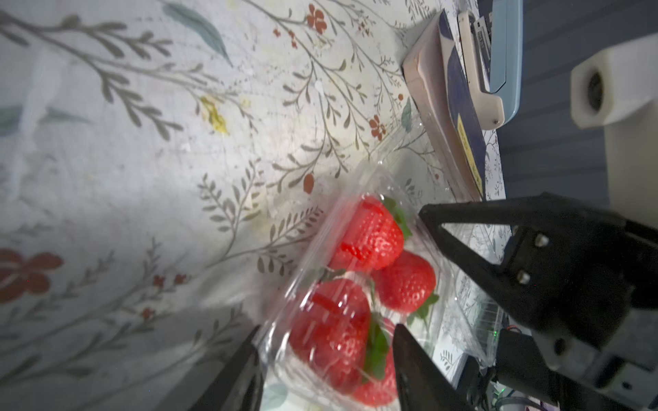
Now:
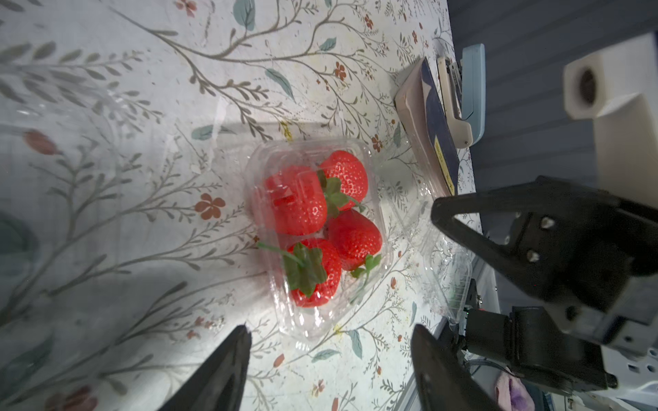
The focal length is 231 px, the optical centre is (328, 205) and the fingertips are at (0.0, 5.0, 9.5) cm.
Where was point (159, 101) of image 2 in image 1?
out of view
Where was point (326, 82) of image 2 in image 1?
[292, 34]
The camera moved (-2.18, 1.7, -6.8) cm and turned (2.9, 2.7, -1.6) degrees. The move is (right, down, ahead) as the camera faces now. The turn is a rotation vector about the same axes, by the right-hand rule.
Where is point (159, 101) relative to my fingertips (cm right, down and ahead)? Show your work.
Match in image 1: out of view, so can't triangulate
Depth by eye ≈ 11.1 cm
Right of the camera ≈ -8.1 cm
Down from the camera ≈ -4.7 cm
Offset = (right, down, depth) - fingertips = (-8.1, -4.7, 11.1) - (0.0, 5.0, 9.5) = (-8.1, -9.7, 1.6) cm
Between the fingers? no
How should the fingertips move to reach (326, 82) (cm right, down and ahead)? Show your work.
Match in image 1: (292, 34)
Lens distortion: small
Corrected for the turn = (292, 34) rotated by (-2.9, -2.7, 1.6) degrees = (287, 49)
Parallax in x = 287 - 326 = -39 px
Pixels from centre = 287 - 328 = -41 px
Depth = (focal length × move right - pixels from centre × move ahead) / parallax = (231 × (-2.18) - (-41) × (-6.8)) / (-39) = (-503.58 - 278.8) / (-39) = -782.38 / (-39) = 20.1 cm
Right of the camera ≈ -0.1 cm
Down from the camera ≈ -10.1 cm
Offset = (right, down, depth) - fingertips = (-0.1, -10.1, 20.1) - (0.0, 5.0, 9.5) = (-0.1, -15.1, 10.6) cm
Between the fingers? no
